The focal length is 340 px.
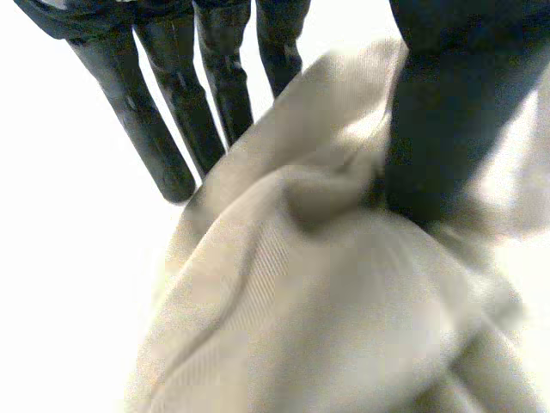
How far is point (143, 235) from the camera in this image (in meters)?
0.608

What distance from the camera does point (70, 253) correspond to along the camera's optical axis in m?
0.543

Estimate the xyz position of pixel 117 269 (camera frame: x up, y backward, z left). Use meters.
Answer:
(-0.103, -0.572, 0.270)

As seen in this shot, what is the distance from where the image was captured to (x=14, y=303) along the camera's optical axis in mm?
489

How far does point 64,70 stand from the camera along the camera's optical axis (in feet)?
1.990

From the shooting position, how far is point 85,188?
57.7 cm

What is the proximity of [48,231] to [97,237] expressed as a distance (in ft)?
0.232

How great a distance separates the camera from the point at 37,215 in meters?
0.531

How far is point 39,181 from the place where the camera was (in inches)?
21.38

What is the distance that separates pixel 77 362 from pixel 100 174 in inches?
12.15

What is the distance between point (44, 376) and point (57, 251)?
18.2 centimetres

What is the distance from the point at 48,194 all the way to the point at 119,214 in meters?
0.111

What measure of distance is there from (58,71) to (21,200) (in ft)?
0.802

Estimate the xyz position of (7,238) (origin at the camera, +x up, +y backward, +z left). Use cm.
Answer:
(-4.4, -50.3, 40.4)

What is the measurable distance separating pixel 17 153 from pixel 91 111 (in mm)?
141

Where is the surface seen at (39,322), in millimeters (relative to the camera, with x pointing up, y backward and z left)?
(-169, -500, 353)

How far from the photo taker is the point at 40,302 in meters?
0.506

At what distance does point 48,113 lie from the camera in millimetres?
575
